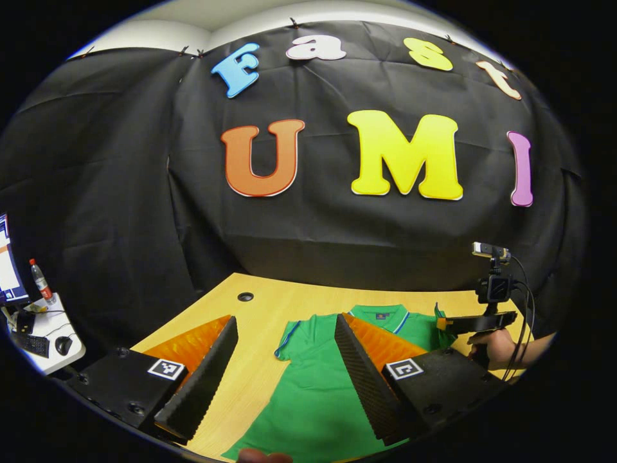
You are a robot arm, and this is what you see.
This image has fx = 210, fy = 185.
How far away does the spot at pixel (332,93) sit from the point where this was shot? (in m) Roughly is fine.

0.52 metres

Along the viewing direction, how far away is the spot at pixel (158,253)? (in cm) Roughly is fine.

64 centimetres

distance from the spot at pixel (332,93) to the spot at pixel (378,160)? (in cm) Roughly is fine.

30 centimetres

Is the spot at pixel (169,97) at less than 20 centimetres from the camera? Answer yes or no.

no

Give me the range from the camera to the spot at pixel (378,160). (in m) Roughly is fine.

0.53 metres

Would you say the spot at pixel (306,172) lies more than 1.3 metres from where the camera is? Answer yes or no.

no

